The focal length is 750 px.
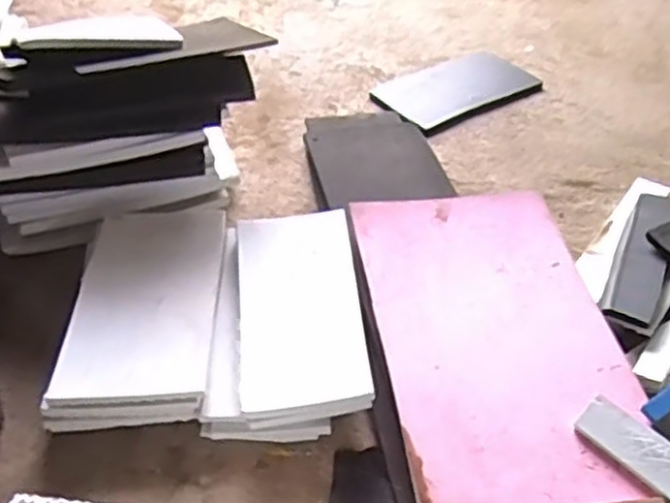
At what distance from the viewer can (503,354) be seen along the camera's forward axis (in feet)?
2.720

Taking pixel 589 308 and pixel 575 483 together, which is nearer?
pixel 575 483

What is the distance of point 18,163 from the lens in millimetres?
965

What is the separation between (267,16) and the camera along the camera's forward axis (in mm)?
1601

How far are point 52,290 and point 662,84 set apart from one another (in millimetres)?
1106

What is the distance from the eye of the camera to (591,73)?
4.578ft

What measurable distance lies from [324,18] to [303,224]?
2.461ft

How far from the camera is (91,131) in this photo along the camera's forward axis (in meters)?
0.982

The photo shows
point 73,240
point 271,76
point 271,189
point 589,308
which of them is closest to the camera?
point 589,308

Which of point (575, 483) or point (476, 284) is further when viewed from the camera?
point (476, 284)

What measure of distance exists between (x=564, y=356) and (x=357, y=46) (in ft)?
2.836

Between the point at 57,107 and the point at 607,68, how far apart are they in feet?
3.268

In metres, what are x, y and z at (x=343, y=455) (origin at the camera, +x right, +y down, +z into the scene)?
(0.009, 0.215, 0.787)

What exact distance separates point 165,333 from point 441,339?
0.310 m

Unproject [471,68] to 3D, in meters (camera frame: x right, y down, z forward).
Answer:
(0.259, -0.349, 1.412)

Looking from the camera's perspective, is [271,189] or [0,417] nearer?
[0,417]

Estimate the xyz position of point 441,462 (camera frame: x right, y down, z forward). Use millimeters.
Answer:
(104, 206, 723)

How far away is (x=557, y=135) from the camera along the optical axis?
4.066 feet

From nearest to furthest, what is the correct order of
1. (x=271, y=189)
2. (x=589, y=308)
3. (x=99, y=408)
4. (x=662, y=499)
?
1. (x=662, y=499)
2. (x=99, y=408)
3. (x=589, y=308)
4. (x=271, y=189)

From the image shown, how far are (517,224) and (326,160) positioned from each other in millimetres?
301

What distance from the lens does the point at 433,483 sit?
2.321ft

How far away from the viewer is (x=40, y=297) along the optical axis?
1.003m

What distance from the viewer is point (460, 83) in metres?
1.356
